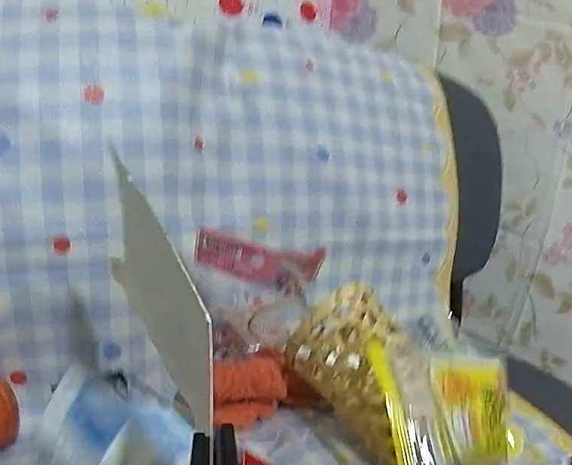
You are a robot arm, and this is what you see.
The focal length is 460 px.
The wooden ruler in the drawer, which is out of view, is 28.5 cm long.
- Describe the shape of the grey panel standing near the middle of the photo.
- It is a thin, flat panel that looks like a slanted four-sided shape with a pointed top.
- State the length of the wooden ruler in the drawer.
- The wooden ruler is 28.5 cm long.
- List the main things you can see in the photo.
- Checked cloth, chair, grey panel, woven gold item, orange bundle, packets
- Length of the straight line joining the point located at x=256, y=259 and the surface at x=250, y=398? In cm, please. Answer in a sentence.
- Between the point located at x=256, y=259 and the surface at x=250, y=398, the distance is 12.4 cm.
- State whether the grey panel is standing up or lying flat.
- Standing upright
- Can you tell how far the point located at x=256, y=259 is from the camera? In cm, please. Answer in a sentence.
- The point located at x=256, y=259 is at a depth of 32.4 cm.
